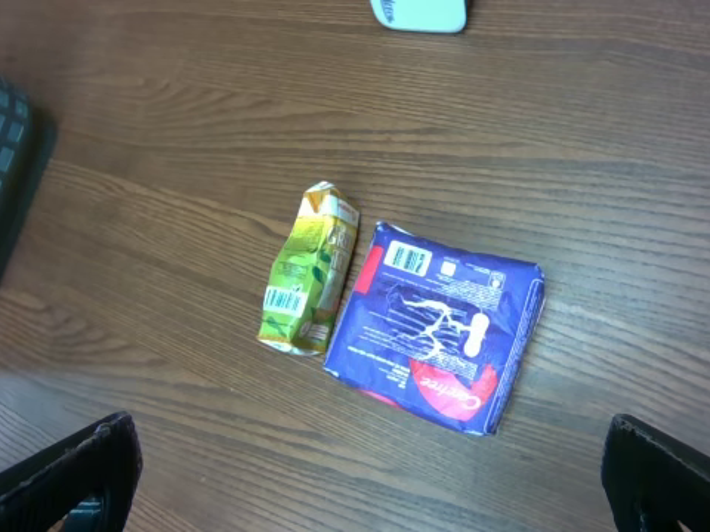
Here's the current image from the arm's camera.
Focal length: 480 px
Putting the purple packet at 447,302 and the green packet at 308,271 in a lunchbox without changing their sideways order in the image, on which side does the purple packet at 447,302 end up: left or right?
right

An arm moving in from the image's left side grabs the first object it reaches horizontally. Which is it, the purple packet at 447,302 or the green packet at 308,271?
the green packet

